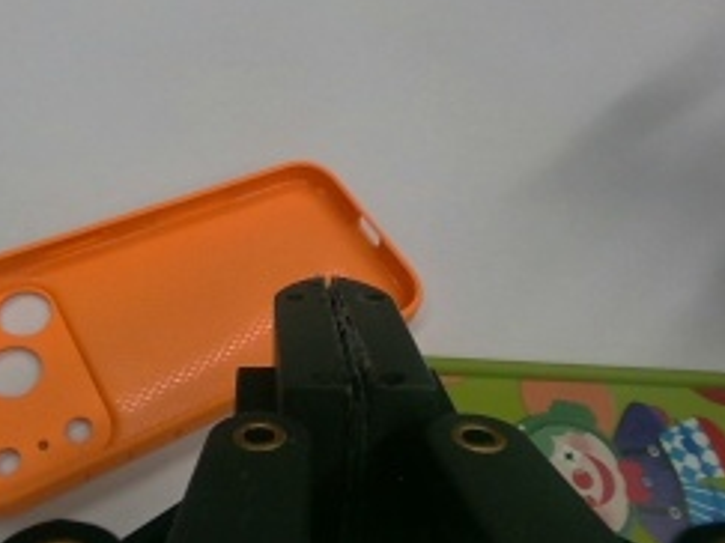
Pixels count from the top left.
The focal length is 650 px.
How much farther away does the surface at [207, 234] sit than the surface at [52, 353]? 4.0 centimeters.
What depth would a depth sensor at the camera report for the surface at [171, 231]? 22.0 centimeters.
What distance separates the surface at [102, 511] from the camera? 16.2 centimeters.
